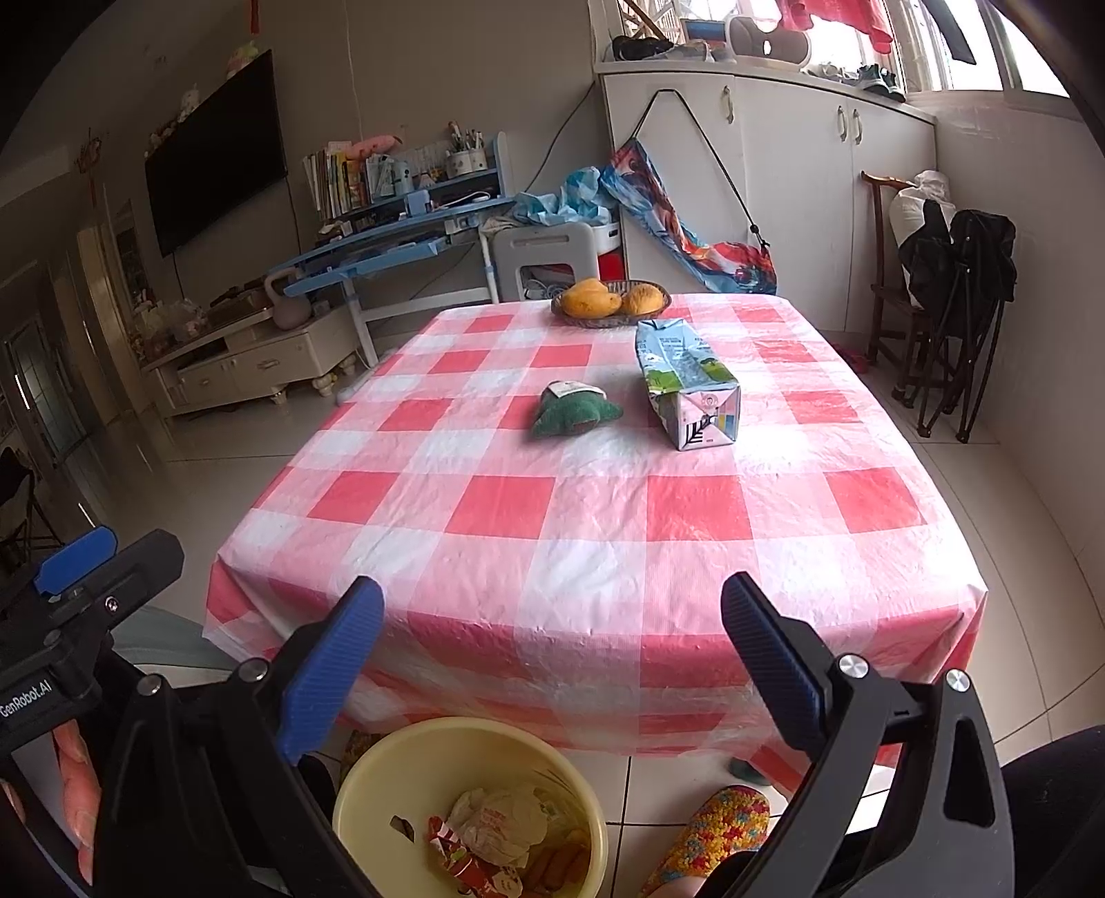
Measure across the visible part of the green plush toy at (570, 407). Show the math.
True span ≈ 5.7 cm
Edges: (536, 410), (617, 404)
Span in the image = √((617 − 536)² + (410 − 404)²) = 81 px
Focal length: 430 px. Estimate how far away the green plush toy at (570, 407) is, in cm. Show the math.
Depth = focal length × true span ÷ span in the image = 430 × 5.7 ÷ 81 = 30.3 cm
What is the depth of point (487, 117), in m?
1.143
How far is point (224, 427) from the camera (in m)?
1.572
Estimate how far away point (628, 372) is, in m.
0.372
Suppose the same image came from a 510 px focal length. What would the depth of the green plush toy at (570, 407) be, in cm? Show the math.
Depth = focal length × true span ÷ span in the image = 510 × 5.7 ÷ 81 = 35.9 cm
